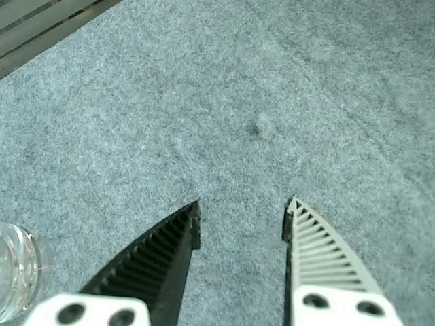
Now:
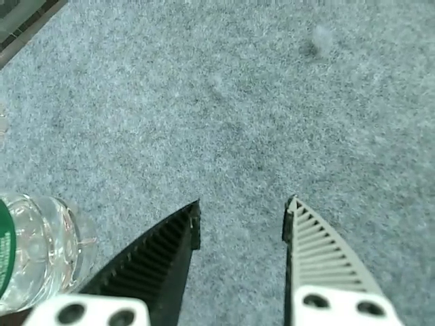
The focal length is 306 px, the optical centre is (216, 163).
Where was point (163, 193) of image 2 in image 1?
[120, 231]
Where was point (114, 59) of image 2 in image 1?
[91, 105]
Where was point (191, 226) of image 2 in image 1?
on the gripper
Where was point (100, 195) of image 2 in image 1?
[62, 226]
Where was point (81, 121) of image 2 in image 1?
[53, 157]
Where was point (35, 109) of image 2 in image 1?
[9, 137]
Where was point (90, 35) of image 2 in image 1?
[72, 80]
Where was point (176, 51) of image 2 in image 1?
[147, 109]
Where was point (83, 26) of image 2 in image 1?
[67, 70]
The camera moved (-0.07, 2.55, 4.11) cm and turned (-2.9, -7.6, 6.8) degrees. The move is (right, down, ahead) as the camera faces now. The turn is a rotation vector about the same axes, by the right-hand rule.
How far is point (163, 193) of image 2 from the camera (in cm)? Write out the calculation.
Match in image 1: (120, 231)
Lens distortion: small
With the camera's turn undone = (120, 231) rotated by (2.9, 7.6, -6.8) degrees = (171, 221)
Parallax in y = 221 - 193 = 28 px
Pixels from centre = 221 - 163 = 58 px
Depth = (focal length × move down - pixels from centre × move ahead) / parallax = (306 × 2.55 - 58 × 4.11) / 28 = (780.3 - 238.38) / 28 = 541.92 / 28 = 19.4 cm
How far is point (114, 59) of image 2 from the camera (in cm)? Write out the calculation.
Match in image 1: (91, 105)
Lens distortion: small
With the camera's turn undone = (91, 105) rotated by (2.9, 7.6, -6.8) degrees = (129, 104)
Parallax in y = 104 - 59 = 45 px
Pixels from centre = 104 - 163 = -59 px
Depth = (focal length × move down - pixels from centre × move ahead) / parallax = (306 × 2.55 - (-59) × 4.11) / 45 = (780.3 - (-242.49)) / 45 = 1022.79 / 45 = 22.7 cm
